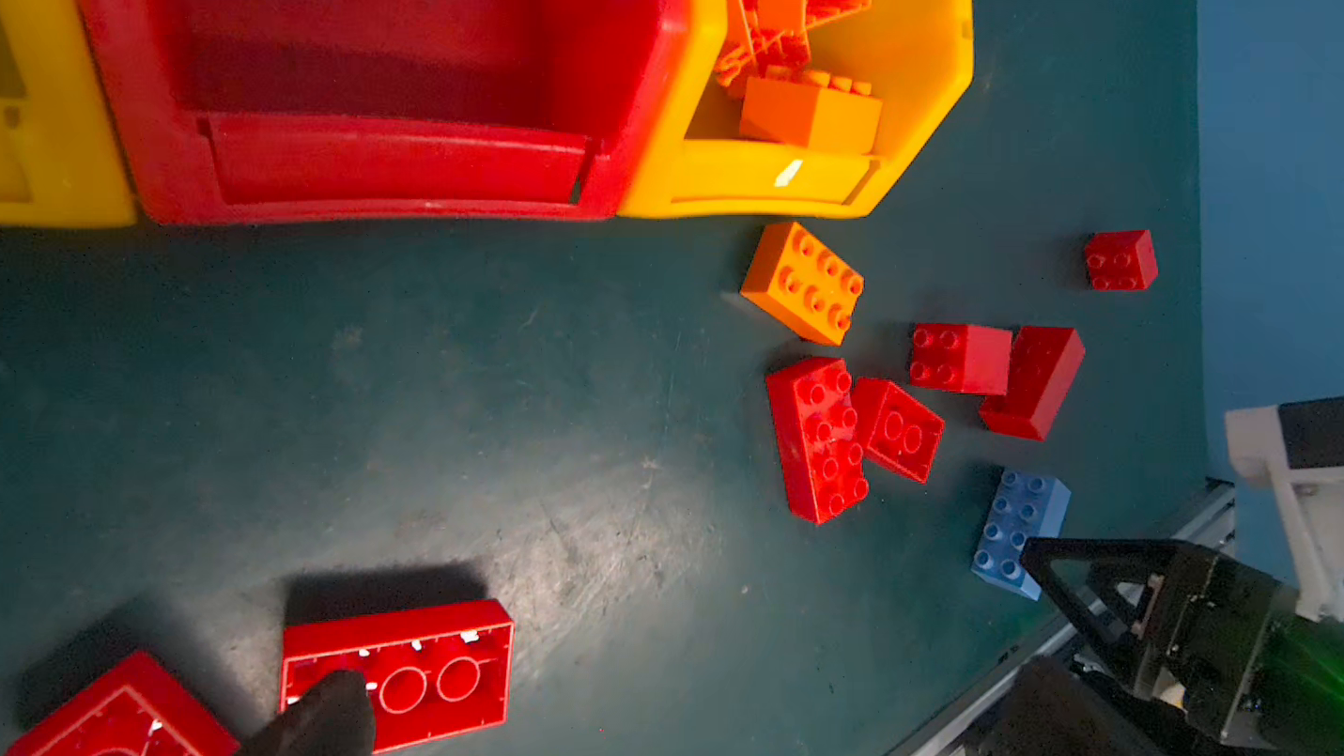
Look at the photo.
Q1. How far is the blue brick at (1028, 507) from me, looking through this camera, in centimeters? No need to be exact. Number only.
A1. 36

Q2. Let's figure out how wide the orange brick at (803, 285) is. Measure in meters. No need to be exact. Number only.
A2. 0.04

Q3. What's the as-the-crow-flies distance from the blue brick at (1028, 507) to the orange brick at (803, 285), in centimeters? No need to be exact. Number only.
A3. 21

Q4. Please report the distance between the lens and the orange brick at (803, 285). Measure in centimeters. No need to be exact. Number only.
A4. 26

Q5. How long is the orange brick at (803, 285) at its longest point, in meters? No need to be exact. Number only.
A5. 0.05

